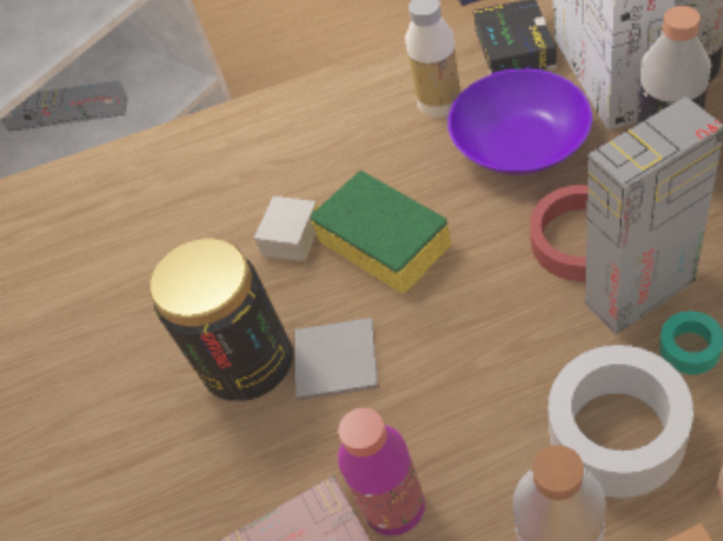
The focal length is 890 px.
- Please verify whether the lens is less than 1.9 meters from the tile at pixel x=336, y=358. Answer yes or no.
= yes
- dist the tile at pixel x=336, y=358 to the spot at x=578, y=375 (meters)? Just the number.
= 0.218
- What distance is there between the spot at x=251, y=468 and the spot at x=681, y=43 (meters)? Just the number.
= 0.510
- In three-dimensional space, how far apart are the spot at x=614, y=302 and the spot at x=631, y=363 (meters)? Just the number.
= 0.061
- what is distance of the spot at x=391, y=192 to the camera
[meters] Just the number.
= 0.854
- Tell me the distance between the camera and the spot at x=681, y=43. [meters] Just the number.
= 0.744
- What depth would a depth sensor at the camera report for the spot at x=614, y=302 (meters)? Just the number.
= 0.722
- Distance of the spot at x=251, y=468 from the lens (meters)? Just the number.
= 0.750
